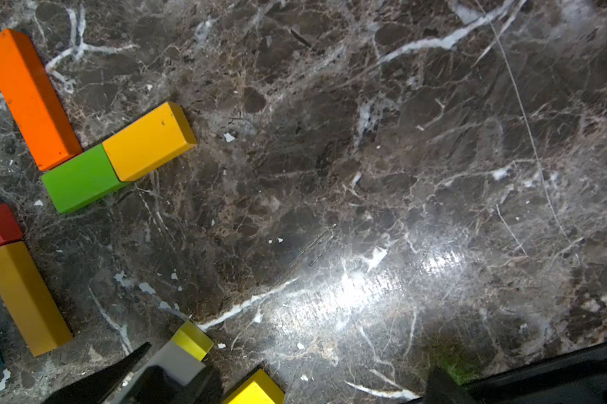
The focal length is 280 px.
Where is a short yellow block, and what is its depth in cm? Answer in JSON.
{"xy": [190, 338], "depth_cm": 22.3}
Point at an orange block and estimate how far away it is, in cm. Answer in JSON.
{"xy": [11, 57], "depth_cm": 20.2}
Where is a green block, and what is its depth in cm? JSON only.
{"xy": [81, 180], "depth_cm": 21.1}
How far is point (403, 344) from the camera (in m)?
0.214
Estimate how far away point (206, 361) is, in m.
0.240
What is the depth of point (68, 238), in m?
0.238
